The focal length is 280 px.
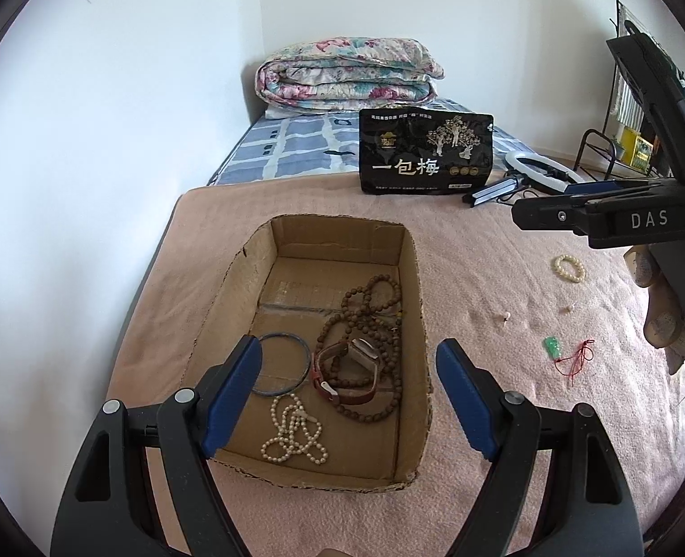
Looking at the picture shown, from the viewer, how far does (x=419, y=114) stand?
0.363 m

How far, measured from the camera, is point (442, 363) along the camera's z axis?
102 mm

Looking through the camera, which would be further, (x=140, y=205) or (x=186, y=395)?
(x=140, y=205)

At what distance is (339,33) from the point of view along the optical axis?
100.7cm

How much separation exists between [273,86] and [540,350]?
3.521ft

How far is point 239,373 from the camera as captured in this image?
0.089 metres

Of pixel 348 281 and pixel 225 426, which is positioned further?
pixel 348 281

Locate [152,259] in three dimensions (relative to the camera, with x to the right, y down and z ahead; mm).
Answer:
(-304, -27, 367)

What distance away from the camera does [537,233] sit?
37.9cm

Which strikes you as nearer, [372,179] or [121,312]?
[121,312]

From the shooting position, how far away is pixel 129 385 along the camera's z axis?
0.220 meters

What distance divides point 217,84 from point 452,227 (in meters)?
0.724

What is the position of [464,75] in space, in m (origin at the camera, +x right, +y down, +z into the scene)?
(0.716, -1.183, 1.186)

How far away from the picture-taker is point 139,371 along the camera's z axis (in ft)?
0.768

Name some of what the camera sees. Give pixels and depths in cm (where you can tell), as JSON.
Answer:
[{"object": "bag", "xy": [425, 152], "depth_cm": 40.6}, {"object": "watch", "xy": [345, 376], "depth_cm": 23.6}, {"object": "pendant", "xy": [552, 345], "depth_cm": 23.8}, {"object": "ring light", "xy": [542, 171]}, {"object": "bracelet", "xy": [568, 267]}, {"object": "folded quilt", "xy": [345, 79], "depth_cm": 85.0}]

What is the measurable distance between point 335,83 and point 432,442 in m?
1.098

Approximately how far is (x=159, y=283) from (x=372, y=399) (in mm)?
314

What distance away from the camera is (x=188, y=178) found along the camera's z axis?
49.2cm
